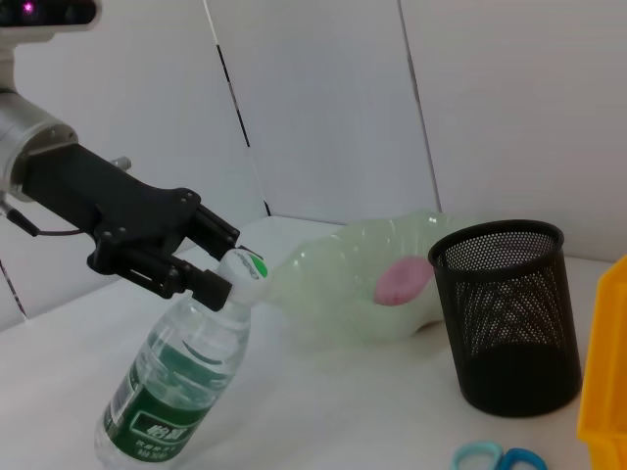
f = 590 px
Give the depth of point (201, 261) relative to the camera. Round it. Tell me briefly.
About 0.85 metres from the camera.

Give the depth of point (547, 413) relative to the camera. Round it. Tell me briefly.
About 0.36 metres from the camera.

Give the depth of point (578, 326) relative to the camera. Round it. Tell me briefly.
About 0.45 metres from the camera.

